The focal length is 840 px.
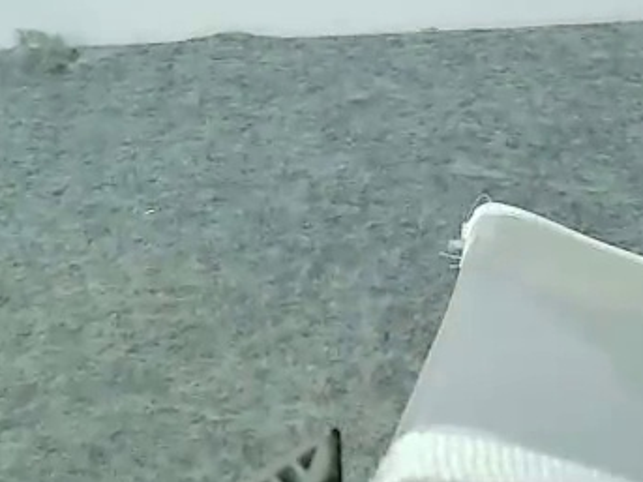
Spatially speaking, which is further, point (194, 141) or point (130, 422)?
point (194, 141)

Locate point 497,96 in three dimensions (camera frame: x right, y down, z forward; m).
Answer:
(0.089, -0.073, 0.430)

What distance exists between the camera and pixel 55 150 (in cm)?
45.6

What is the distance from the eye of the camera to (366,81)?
45.8 cm

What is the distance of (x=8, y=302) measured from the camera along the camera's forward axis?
378mm

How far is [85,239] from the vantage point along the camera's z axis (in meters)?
0.401

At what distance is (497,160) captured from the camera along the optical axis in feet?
1.294

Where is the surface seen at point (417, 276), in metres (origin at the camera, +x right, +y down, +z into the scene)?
(0.039, 0.015, 0.349)

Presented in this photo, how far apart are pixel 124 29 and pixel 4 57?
6.9 centimetres

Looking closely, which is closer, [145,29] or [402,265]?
[402,265]

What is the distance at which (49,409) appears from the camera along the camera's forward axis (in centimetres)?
33.0

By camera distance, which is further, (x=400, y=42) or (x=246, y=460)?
(x=400, y=42)

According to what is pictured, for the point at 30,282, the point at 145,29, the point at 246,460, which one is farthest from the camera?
the point at 145,29

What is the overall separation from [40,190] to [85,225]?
41 mm

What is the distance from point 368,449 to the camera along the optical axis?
11.42 inches

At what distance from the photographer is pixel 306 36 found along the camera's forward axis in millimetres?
512

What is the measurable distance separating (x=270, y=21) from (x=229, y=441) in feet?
0.948

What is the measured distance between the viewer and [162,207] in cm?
41.0

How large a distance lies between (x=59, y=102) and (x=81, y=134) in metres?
0.036

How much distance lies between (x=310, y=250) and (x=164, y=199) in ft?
0.272

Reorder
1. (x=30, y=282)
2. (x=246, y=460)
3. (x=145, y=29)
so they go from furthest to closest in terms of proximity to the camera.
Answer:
(x=145, y=29)
(x=30, y=282)
(x=246, y=460)

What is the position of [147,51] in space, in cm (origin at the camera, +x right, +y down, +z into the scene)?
(-9.6, -10.6, 50.7)

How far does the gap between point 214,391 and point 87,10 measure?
29.7 centimetres
